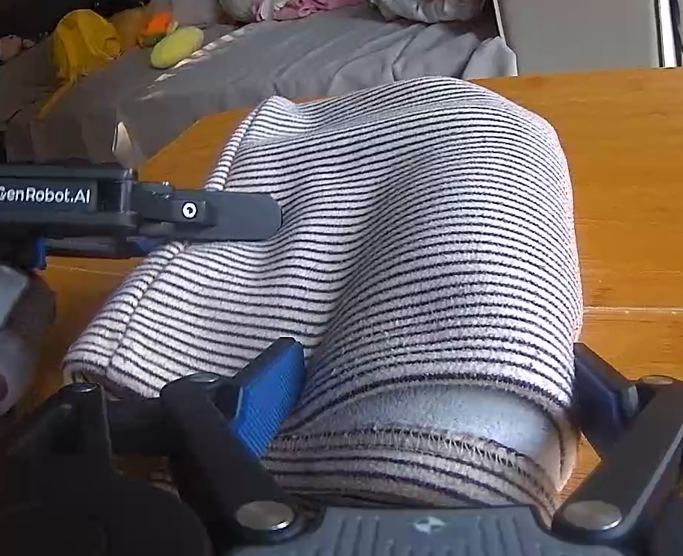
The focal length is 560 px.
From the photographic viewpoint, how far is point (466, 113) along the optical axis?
0.183 m

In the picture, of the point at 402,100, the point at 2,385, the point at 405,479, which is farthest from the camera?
the point at 402,100

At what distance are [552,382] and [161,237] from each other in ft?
0.467

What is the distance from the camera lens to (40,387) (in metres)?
0.287

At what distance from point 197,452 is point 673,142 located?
1.020 ft

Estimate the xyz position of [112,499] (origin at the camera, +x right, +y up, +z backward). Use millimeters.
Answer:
(-29, -27, -60)

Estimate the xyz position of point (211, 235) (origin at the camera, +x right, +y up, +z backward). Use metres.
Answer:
(-0.047, 0.015, -0.196)

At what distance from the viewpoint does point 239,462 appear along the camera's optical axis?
0.070 metres

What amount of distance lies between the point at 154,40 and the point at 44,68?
0.627 meters

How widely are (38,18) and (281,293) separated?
9.088ft

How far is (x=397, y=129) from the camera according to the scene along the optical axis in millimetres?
190

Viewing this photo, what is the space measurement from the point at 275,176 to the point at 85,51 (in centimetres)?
200.3

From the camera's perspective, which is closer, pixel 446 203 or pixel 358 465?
pixel 358 465

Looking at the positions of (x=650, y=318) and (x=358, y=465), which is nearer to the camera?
(x=358, y=465)

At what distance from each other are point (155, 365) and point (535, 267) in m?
0.112

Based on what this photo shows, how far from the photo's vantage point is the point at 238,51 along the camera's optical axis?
1.214 meters

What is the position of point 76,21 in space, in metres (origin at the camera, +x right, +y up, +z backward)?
(-1.044, 0.922, -1.780)

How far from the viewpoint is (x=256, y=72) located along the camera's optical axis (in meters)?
1.063

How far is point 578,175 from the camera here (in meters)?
0.282

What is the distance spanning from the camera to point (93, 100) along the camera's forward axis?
4.969 ft

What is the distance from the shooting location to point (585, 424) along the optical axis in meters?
0.103

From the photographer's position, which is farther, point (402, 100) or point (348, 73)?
point (348, 73)

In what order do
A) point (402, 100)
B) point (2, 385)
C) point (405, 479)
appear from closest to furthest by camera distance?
point (405, 479), point (2, 385), point (402, 100)
